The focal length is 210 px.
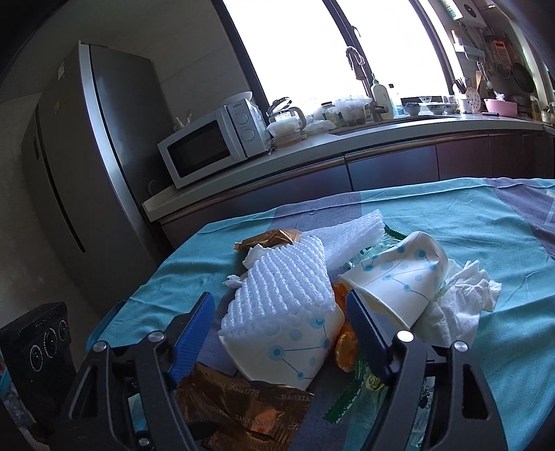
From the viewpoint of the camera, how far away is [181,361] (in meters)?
0.07

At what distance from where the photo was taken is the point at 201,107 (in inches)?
39.85

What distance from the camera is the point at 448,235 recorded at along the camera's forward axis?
0.654 ft

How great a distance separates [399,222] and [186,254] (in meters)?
0.41

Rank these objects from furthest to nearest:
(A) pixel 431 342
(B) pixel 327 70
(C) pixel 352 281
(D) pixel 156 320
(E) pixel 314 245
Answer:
(B) pixel 327 70 → (D) pixel 156 320 → (E) pixel 314 245 → (C) pixel 352 281 → (A) pixel 431 342

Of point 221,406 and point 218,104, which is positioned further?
point 218,104

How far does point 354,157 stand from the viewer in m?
0.59

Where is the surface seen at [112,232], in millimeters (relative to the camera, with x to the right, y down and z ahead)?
(-692, -31, 689)

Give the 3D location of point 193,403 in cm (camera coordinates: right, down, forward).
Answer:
(-6.3, 11.9, 11.3)

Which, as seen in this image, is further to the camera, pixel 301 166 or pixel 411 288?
pixel 301 166

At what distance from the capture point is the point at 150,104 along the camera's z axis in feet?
2.73

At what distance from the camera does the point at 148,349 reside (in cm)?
6.1

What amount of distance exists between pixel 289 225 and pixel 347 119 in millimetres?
915

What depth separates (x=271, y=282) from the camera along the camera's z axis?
15.7 centimetres

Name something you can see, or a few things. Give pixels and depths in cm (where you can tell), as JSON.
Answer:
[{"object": "foam-covered cup", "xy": [288, 343], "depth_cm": 12.5}, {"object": "kitchen counter", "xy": [312, 153], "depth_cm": 60.0}, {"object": "tall fridge", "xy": [87, 167]}, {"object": "microwave", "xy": [212, 142], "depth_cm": 78.6}, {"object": "green plastic wrapper", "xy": [361, 389], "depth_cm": 10.1}, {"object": "tissue", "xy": [461, 305]}]

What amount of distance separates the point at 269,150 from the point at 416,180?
60.5 cm

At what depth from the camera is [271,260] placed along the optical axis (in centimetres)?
19.2

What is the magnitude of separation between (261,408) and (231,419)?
0.03 metres
